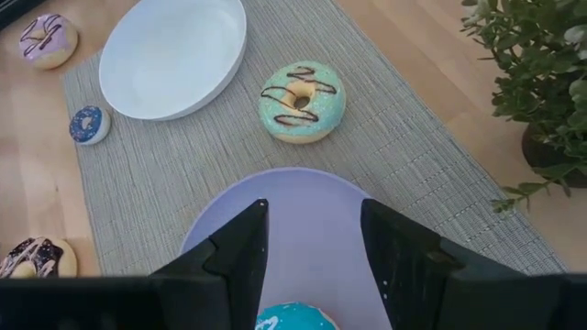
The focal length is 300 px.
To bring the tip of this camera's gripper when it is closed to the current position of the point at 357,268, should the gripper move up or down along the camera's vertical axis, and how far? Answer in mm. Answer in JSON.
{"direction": "down", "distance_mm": 64}

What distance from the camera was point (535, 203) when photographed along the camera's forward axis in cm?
23.0

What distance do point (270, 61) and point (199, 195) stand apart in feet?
0.55

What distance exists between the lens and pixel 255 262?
82mm

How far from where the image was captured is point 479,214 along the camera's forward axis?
238 millimetres

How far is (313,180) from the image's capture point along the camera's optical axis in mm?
264

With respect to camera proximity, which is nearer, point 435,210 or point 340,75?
point 435,210

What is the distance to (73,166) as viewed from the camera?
0.36 meters

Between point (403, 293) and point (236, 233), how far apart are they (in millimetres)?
45

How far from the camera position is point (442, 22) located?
0.30m

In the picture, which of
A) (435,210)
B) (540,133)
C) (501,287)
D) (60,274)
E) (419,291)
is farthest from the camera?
(60,274)

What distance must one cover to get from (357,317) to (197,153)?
222mm

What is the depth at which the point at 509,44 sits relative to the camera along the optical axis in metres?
0.14

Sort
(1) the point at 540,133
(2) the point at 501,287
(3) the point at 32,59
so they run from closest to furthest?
(2) the point at 501,287, (1) the point at 540,133, (3) the point at 32,59

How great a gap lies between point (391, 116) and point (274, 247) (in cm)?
16.3

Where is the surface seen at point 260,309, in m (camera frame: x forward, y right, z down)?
(0.251, -0.028, 0.121)

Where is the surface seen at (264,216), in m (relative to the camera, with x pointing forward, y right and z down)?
(0.091, -0.009, 0.015)

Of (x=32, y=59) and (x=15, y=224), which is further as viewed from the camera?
(x=32, y=59)

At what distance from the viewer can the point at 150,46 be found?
0.38 m

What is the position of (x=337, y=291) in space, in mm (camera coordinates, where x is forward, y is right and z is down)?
(242, 36, 101)

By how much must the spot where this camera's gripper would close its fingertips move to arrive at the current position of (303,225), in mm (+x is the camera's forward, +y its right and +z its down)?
(155, -1, 33)

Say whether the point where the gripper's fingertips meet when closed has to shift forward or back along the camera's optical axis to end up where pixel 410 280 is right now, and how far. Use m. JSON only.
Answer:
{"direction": "back", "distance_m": 0.038}

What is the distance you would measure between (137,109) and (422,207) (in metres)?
0.32

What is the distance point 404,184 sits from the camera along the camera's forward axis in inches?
10.22

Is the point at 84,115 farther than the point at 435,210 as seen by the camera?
Yes

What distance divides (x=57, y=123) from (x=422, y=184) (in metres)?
0.45

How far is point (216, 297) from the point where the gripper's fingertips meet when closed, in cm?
6.0
